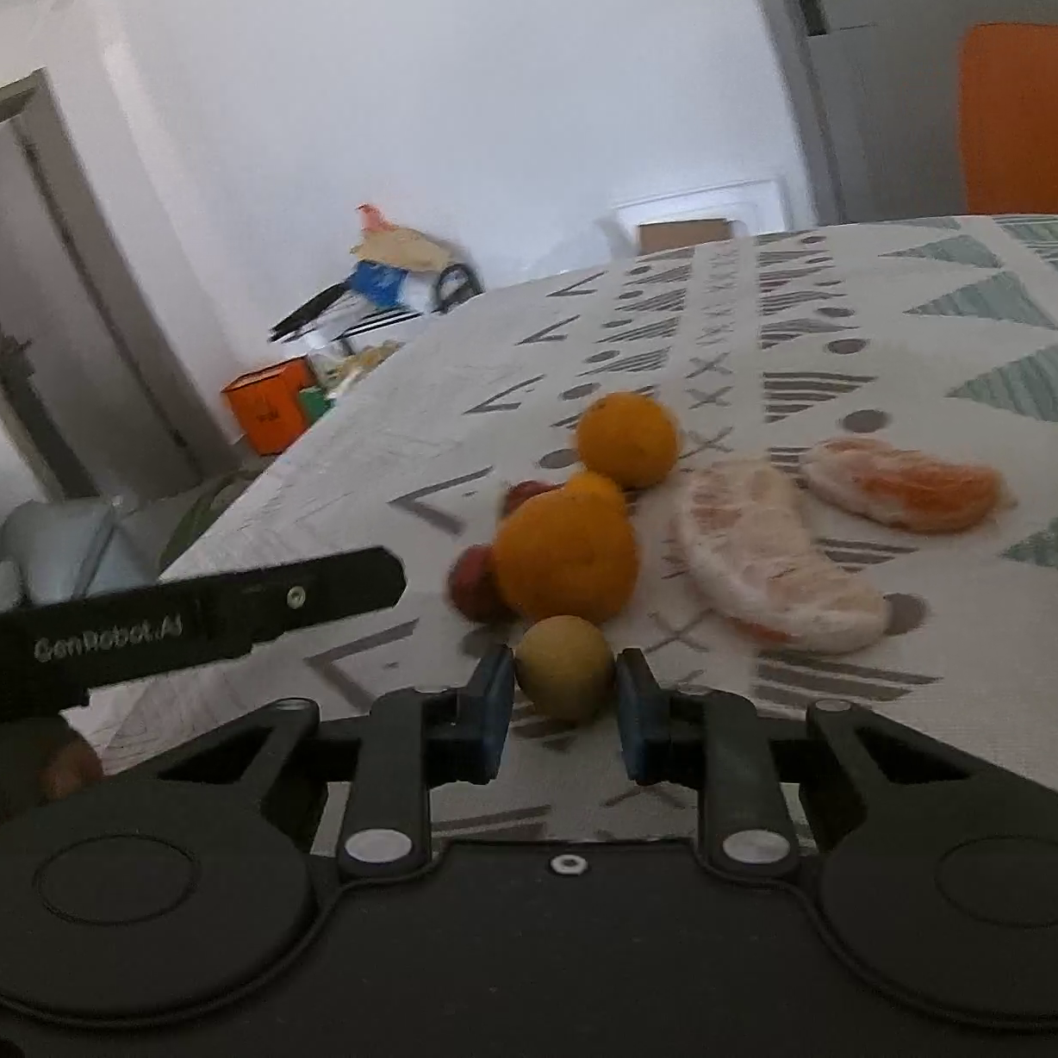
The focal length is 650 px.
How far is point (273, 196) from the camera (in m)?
1.872
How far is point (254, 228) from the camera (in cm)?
197.7
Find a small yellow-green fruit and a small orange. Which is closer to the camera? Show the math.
Small yellow-green fruit: pixel (562, 655), depth ≈ 13.0 cm
Small orange: pixel (629, 441), depth ≈ 22.6 cm
Depths: 13.0 < 22.6
Closer to the camera: small yellow-green fruit
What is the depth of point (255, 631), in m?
0.136
